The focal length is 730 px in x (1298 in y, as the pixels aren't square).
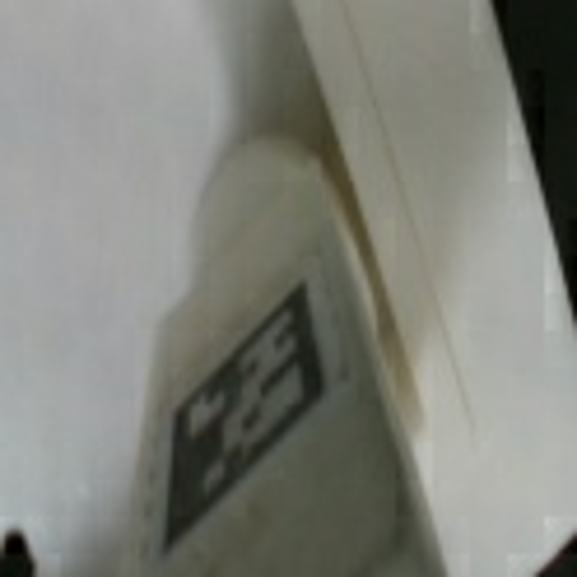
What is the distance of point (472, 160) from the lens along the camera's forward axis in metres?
0.122

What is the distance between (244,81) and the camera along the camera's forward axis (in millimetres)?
141

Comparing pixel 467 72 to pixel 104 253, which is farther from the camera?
pixel 104 253

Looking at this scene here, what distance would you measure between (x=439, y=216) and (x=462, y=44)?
17 millimetres

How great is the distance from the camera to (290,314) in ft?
0.293

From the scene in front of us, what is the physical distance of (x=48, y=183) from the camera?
0.141 m

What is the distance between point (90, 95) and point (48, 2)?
0.039ft

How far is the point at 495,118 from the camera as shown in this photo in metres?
0.121

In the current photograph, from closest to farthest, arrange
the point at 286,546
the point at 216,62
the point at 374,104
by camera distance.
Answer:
the point at 286,546, the point at 374,104, the point at 216,62

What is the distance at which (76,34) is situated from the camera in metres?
0.136

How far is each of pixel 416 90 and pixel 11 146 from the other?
0.076 m

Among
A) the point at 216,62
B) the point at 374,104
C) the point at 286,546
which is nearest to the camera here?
the point at 286,546

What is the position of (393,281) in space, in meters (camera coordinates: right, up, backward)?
(0.018, 0.001, -0.124)

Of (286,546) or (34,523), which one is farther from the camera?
(34,523)

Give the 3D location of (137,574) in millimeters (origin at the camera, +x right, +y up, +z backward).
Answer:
(-16, -16, -77)

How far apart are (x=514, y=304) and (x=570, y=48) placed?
4.0 cm

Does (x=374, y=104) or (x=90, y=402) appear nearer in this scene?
(x=374, y=104)

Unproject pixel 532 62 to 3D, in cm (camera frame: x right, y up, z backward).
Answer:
(5.0, 2.6, -14.8)

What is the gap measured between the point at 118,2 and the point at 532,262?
7.9 cm

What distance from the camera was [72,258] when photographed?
0.144 m

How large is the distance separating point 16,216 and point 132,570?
0.253 feet

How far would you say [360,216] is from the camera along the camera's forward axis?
13.0 centimetres

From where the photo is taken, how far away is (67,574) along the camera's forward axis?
0.157 m
